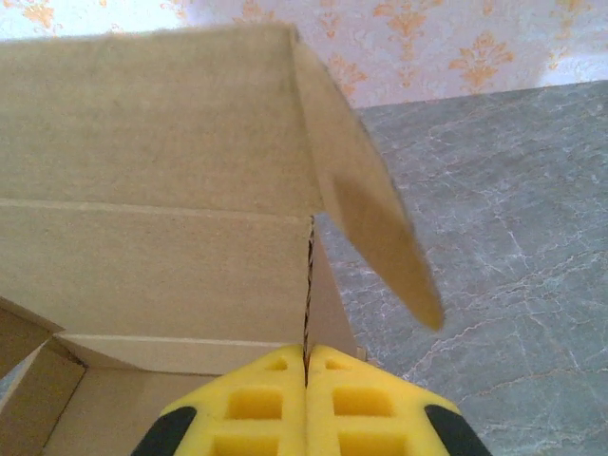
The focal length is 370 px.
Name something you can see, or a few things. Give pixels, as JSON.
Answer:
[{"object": "upright side wall", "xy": [302, 286]}]

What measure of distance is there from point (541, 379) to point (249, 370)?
20.1 centimetres

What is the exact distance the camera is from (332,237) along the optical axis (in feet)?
0.984

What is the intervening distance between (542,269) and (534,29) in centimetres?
23.9

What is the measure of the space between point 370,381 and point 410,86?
38.2 centimetres

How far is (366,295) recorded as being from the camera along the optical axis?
0.853 feet

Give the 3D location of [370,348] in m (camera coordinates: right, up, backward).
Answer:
(0.040, -0.078, -0.235)

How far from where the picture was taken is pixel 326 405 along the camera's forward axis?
64 millimetres

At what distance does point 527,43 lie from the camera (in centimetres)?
35.3

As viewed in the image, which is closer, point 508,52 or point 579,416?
point 579,416

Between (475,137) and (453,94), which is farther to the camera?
(453,94)

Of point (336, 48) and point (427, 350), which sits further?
point (336, 48)

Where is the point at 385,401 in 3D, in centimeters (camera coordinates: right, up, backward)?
(1.4, -3.3, -6.9)

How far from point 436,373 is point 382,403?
169 millimetres

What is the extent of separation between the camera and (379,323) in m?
0.245

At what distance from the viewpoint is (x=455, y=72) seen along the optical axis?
1.245ft

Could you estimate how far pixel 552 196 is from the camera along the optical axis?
28.8cm

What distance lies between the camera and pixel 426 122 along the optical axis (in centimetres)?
37.8
